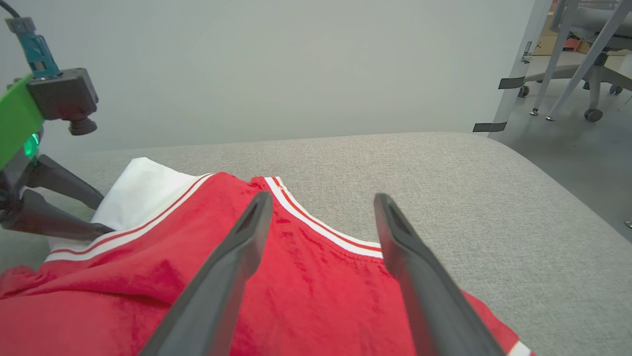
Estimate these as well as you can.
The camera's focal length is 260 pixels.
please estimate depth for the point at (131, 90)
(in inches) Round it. 20 in
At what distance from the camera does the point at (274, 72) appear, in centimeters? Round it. 50 cm
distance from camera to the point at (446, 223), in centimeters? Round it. 22 cm
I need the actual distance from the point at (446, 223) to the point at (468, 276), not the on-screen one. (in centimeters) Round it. 5 cm
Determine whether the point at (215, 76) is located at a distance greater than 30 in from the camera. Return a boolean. False
